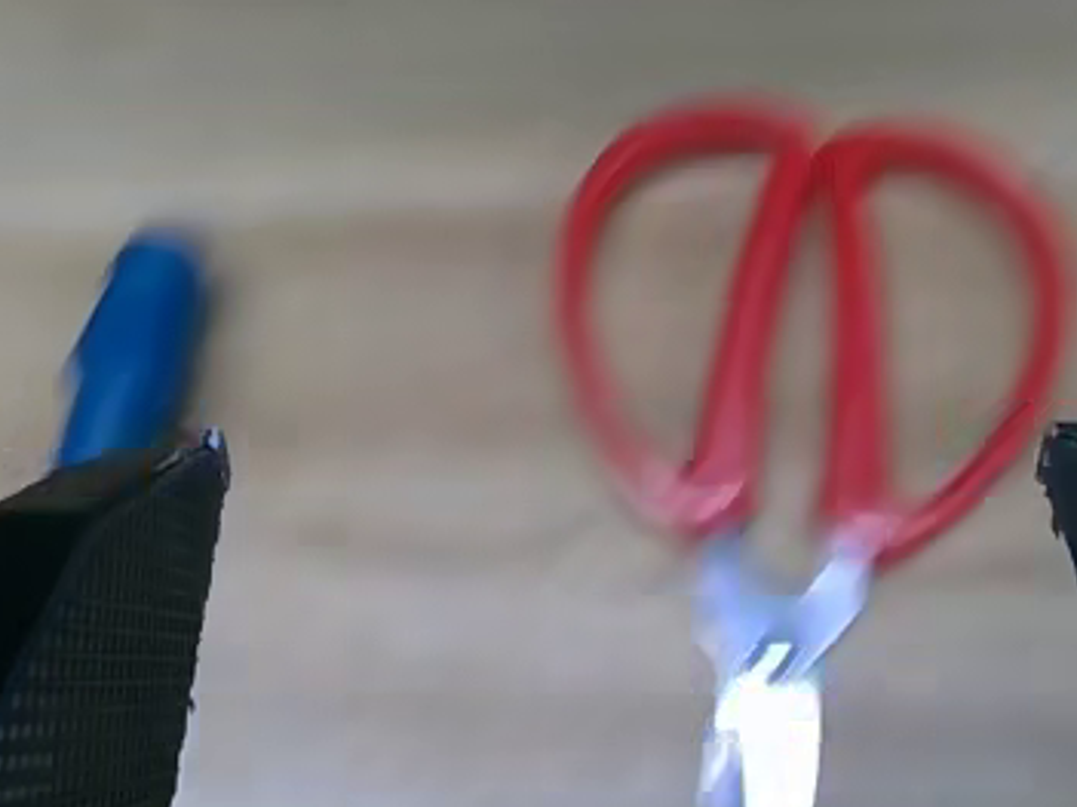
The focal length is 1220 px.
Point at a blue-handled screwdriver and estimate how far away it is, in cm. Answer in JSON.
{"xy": [136, 342], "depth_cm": 22.8}
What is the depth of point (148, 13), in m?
0.277
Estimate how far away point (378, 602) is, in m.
0.212
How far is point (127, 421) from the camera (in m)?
0.221
